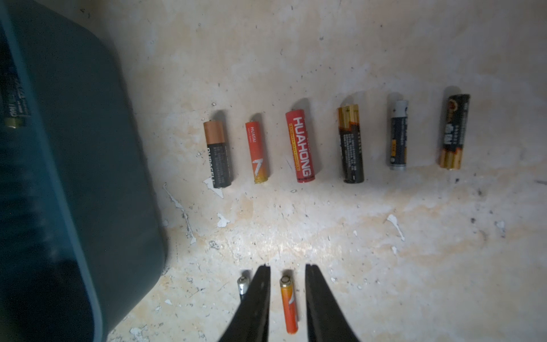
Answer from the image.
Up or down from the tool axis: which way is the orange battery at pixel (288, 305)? Down.
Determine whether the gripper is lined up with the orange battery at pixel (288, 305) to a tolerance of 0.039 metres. No.
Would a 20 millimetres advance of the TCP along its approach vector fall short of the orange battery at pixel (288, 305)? Yes.
